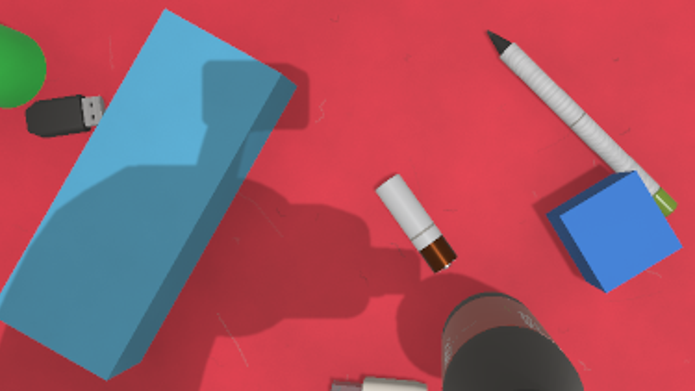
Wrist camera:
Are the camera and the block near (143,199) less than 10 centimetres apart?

no

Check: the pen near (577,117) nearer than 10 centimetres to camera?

no

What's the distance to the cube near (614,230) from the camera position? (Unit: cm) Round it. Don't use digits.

twenty-seven centimetres

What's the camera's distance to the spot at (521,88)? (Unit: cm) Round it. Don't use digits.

thirty-two centimetres

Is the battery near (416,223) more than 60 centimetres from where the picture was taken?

no

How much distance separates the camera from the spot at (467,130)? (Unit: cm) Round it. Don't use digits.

thirty-two centimetres

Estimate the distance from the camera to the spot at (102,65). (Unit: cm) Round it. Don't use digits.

thirty-five centimetres

